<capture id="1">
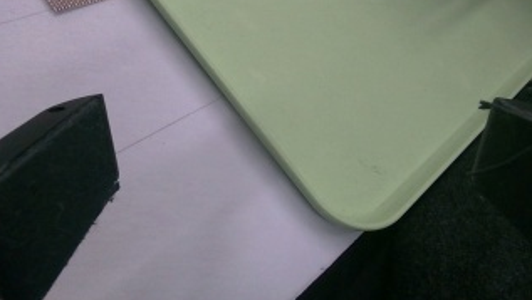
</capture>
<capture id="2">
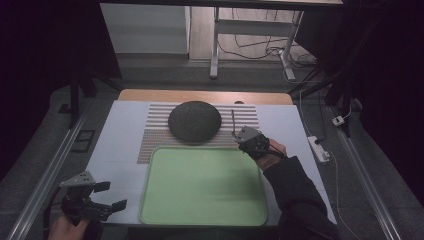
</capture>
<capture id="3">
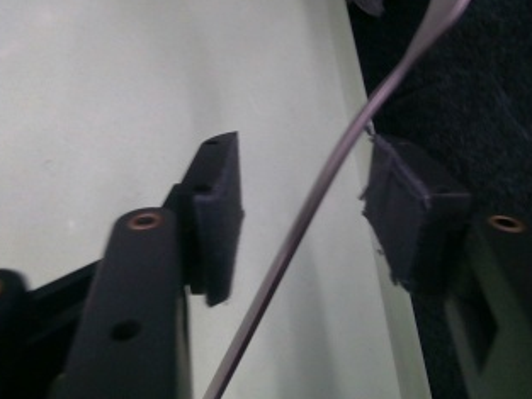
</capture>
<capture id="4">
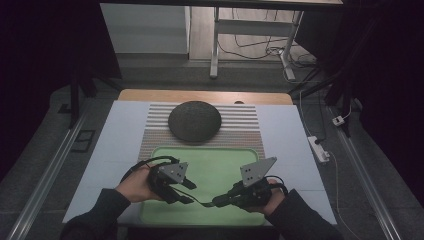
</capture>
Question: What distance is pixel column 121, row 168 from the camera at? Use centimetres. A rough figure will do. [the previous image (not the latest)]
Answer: 20 cm.

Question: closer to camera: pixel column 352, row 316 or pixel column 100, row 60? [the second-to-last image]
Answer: Pixel column 352, row 316.

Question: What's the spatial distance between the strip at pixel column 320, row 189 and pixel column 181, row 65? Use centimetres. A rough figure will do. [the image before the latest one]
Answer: 11 cm.

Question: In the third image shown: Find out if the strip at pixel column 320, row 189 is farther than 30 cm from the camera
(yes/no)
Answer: No.

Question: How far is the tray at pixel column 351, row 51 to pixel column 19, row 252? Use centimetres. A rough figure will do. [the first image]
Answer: 23 cm.

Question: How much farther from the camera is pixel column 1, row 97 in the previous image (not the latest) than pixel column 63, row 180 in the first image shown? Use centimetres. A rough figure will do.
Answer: 14 cm.

